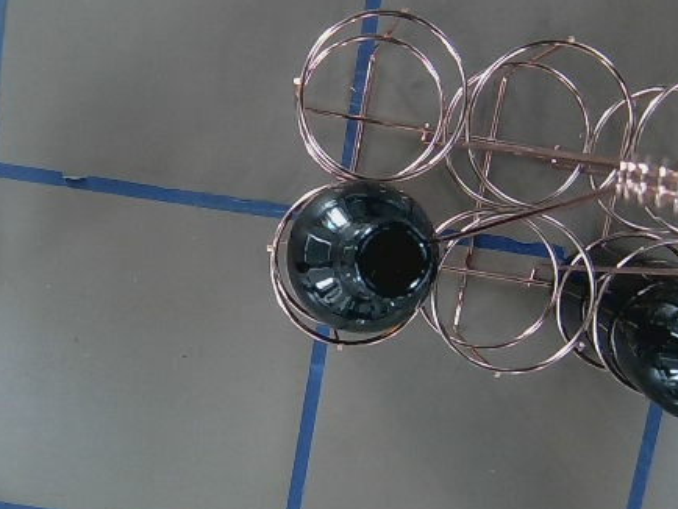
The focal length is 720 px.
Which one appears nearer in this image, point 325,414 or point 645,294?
point 645,294

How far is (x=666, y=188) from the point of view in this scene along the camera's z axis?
0.18 metres

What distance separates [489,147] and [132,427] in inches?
12.29

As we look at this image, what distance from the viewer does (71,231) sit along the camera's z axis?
0.48m

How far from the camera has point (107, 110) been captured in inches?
18.85

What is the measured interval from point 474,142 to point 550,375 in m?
0.17

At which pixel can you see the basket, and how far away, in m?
(503, 127), 0.492 m

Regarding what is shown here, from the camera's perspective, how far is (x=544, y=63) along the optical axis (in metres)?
0.49

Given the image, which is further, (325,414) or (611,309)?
(325,414)

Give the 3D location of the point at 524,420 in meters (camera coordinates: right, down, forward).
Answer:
(0.130, 0.117, 0.510)

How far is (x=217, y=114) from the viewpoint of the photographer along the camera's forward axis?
0.48m

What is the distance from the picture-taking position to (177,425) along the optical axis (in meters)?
0.50

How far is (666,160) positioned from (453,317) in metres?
0.18

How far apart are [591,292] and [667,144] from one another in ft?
0.53

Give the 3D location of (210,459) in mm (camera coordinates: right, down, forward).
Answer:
(-91, 146, 504)

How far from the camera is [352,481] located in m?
0.51

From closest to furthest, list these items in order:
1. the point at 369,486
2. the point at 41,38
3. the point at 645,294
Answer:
the point at 645,294, the point at 41,38, the point at 369,486

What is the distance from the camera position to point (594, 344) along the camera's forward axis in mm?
409
